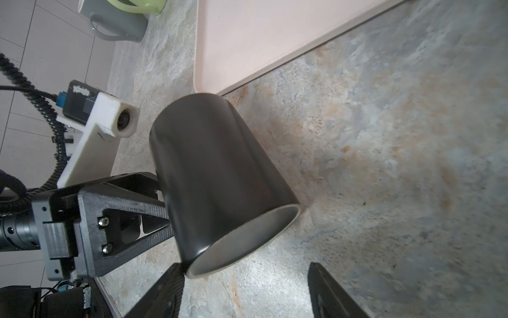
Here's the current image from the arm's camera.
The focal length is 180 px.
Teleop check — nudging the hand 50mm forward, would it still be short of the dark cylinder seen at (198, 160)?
No.
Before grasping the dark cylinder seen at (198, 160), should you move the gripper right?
No.
